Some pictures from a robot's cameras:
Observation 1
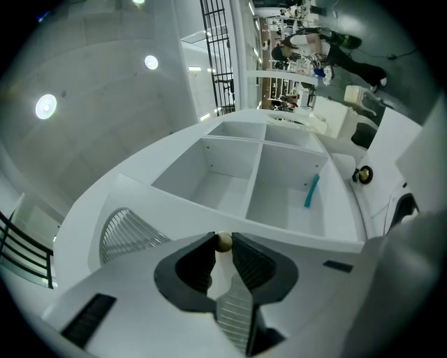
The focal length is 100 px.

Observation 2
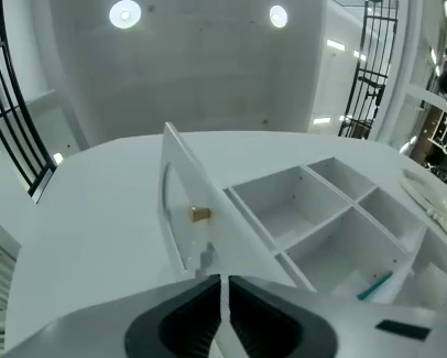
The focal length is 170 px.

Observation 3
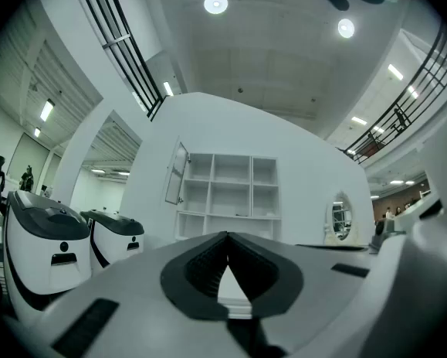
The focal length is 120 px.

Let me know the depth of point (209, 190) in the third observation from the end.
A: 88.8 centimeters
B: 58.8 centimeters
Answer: B: 58.8 centimeters
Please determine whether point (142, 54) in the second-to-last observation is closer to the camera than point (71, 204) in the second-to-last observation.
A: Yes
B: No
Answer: B: No
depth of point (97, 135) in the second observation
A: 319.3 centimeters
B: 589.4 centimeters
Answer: A: 319.3 centimeters
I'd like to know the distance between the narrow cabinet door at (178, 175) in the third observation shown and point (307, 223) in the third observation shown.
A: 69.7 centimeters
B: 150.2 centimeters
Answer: B: 150.2 centimeters
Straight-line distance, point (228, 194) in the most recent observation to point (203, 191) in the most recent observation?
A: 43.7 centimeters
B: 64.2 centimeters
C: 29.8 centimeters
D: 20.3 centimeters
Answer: C: 29.8 centimeters
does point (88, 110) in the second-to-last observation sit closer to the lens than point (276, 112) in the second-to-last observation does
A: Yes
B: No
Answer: A: Yes
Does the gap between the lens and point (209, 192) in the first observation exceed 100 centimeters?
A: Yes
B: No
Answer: B: No
